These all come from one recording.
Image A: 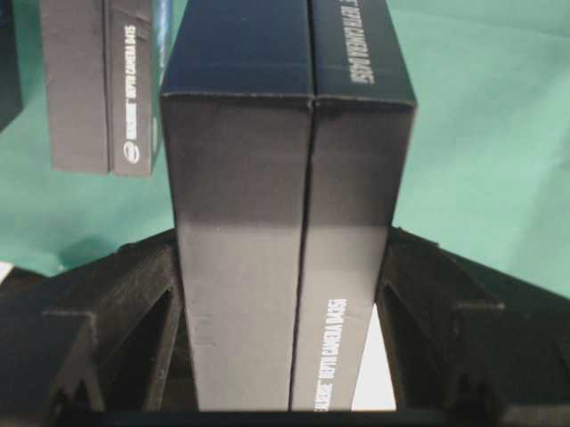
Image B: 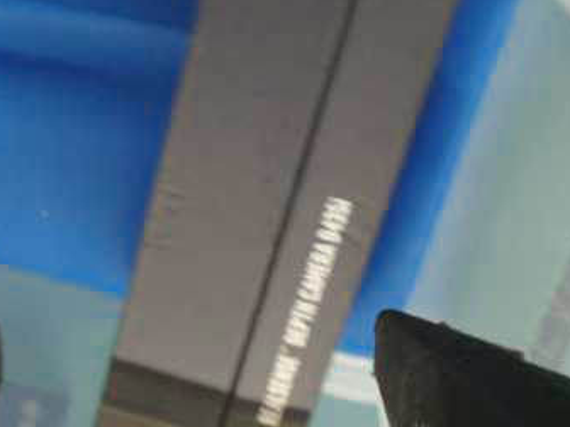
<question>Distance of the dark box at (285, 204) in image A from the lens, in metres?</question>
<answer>0.12</answer>
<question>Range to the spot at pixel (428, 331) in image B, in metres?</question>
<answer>0.14</answer>
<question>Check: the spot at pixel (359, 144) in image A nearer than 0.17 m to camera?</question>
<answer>Yes</answer>
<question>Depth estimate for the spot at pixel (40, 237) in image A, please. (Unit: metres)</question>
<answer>0.44</answer>
